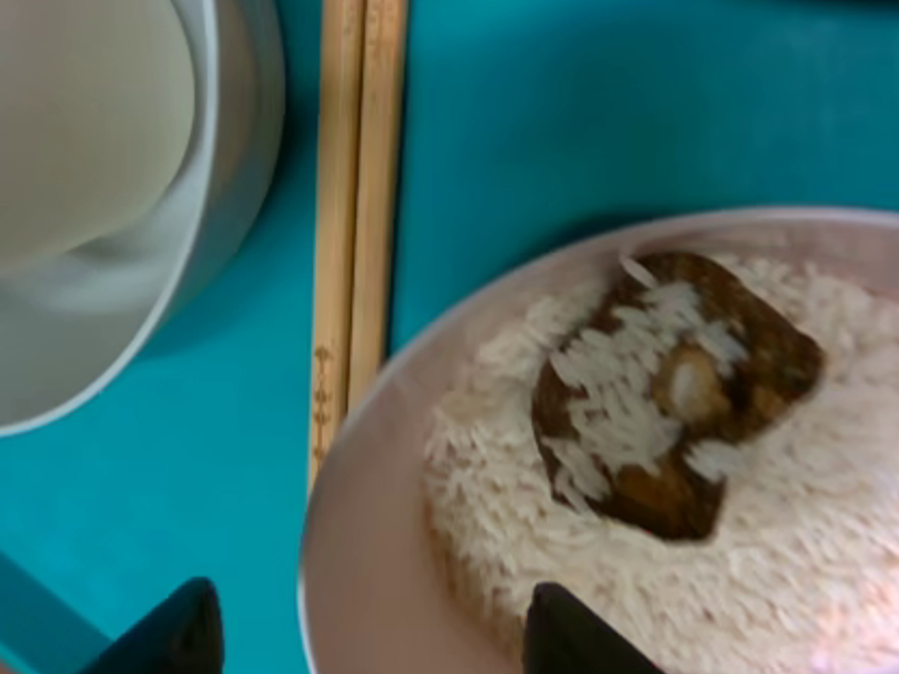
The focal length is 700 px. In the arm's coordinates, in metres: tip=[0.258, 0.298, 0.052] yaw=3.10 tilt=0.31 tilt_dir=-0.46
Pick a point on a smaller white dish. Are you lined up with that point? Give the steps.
Smaller white dish: pixel (387, 560)
Spot straight below the gripper: (420, 509)
Error right in the image ≈ -0.004 m
Error up in the image ≈ -0.007 m
Image right, in the arm's axes = (cos(yaw), sin(yaw)) = (cos(3.10), sin(3.10)) = (-0.999, 0.042)
Image up, in the arm's axes = (-sin(yaw), cos(yaw)) = (-0.042, -0.999)
Move = error right * image right + error up * image up = -0.004 * (-0.999, 0.042) + (-0.007) * (-0.042, -0.999) = (0.004, 0.007) m
Goal = tip + move = (0.258, 0.298) + (0.004, 0.007) = (0.262, 0.305) m
Length of the move = sqrt(0.004^2 + 0.007^2) = 0.008 m
Lined up (within 0.02 m)? 0.008 < 0.02, so yes
